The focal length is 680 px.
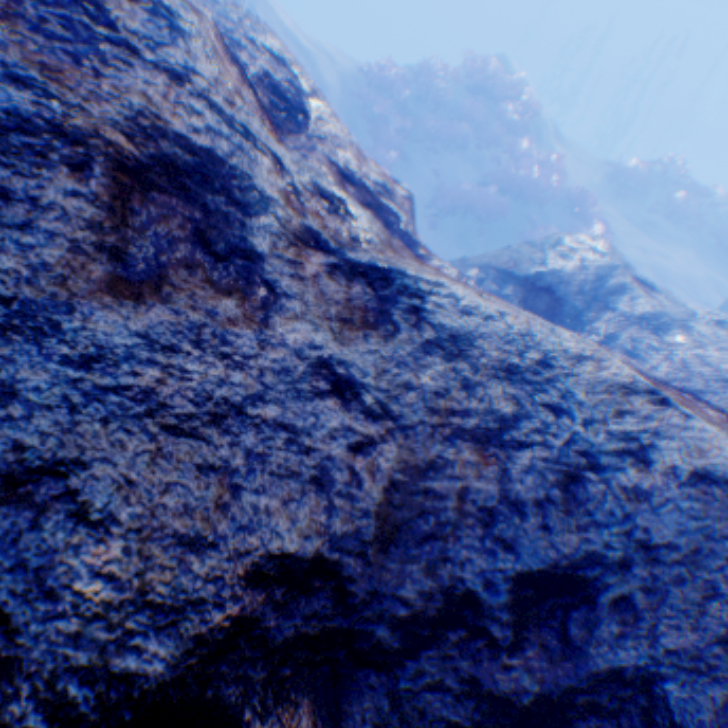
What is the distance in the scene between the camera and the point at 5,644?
1.61 meters

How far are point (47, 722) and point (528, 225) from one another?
2154 cm

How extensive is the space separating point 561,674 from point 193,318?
1.93m

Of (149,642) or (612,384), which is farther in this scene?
(612,384)

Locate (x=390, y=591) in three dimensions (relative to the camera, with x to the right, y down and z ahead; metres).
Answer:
(0.08, 0.84, 2.57)

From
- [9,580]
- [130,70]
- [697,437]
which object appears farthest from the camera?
[697,437]

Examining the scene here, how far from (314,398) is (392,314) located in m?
0.70

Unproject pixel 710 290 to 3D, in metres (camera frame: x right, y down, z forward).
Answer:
(10.39, -2.29, 23.23)

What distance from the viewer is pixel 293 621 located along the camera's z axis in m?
2.23

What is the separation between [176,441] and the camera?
6.74 ft

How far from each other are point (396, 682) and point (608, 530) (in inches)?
45.5

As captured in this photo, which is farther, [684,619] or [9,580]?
[684,619]

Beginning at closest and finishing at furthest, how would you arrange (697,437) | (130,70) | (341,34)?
1. (130,70)
2. (697,437)
3. (341,34)

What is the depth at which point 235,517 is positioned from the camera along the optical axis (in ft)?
6.93

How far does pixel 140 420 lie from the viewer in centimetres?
199

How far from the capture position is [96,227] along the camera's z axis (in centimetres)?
215

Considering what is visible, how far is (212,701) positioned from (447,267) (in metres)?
4.18

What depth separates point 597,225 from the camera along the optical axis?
21625mm

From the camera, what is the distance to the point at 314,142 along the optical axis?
5150mm

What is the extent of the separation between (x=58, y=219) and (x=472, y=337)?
1.96m

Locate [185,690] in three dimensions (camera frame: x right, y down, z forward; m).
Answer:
(-0.51, 0.92, 1.86)

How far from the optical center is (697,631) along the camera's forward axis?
117 inches

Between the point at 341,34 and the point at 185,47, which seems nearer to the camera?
the point at 185,47
